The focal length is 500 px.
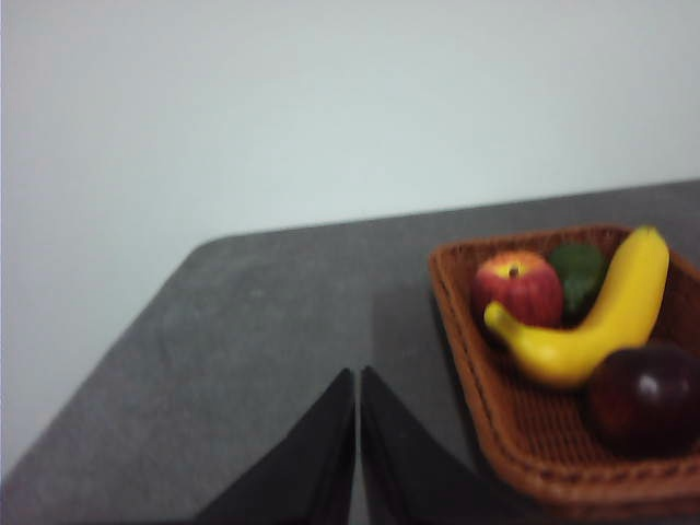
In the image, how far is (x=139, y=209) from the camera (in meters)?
0.730

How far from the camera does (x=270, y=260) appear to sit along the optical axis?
65.4 centimetres

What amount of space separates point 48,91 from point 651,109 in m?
0.809

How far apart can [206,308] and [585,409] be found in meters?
0.388

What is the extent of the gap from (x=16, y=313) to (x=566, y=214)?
0.839 meters

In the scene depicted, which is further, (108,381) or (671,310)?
(108,381)

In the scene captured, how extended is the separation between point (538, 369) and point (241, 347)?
27.1 cm

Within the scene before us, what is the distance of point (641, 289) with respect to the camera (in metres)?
0.356

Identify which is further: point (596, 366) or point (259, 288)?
point (259, 288)

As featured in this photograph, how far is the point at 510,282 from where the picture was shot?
0.365 metres

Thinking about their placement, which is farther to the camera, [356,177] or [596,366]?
[356,177]

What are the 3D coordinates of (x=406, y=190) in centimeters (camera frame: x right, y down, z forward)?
(7.0, -10.5, 72.3)

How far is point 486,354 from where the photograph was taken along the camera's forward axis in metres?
0.370

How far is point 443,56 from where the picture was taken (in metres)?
0.646

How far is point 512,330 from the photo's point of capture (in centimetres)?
31.7

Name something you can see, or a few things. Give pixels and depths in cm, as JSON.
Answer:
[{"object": "apple", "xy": [516, 287], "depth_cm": 36.1}, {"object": "plum", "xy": [643, 396], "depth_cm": 26.1}, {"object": "banana", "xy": [596, 323], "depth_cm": 34.2}, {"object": "basket", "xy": [498, 432], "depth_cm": 25.3}]

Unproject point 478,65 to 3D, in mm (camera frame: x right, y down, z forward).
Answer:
(157, -259, 651)

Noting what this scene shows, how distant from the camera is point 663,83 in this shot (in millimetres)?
665
